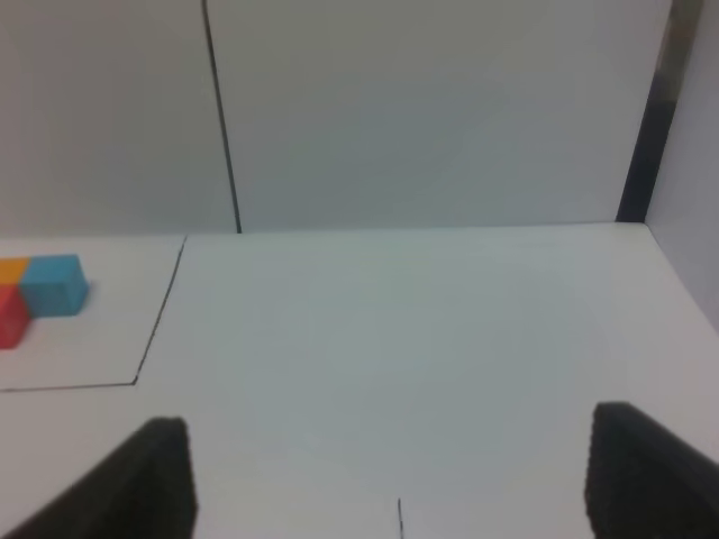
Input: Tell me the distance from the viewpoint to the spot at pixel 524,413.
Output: Maybe 494 mm.
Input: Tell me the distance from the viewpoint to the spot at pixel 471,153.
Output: Maybe 669 mm.
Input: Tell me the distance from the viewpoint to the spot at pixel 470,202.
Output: Maybe 704 mm.
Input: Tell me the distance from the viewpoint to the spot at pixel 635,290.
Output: Maybe 618 mm.
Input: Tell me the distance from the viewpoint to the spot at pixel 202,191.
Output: Maybe 686 mm.
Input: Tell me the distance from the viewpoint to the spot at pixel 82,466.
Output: Maybe 468 mm.
